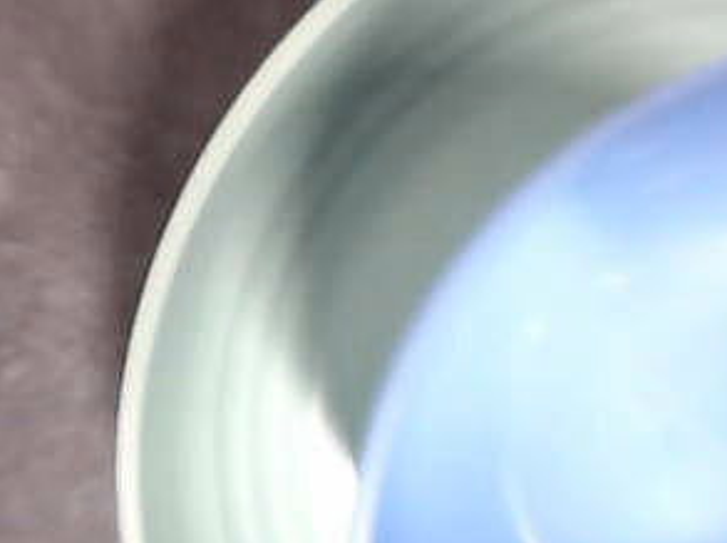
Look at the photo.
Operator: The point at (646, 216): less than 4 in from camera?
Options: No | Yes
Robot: No
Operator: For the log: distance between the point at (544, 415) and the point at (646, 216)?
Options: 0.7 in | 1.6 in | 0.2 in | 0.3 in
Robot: 1.6 in
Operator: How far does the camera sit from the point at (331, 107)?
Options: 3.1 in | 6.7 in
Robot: 6.7 in
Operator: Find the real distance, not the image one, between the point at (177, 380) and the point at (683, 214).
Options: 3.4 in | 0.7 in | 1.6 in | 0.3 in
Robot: 3.4 in
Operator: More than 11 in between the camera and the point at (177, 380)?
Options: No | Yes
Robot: No
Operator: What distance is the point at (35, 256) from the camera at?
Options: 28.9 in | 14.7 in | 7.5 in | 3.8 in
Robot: 7.5 in
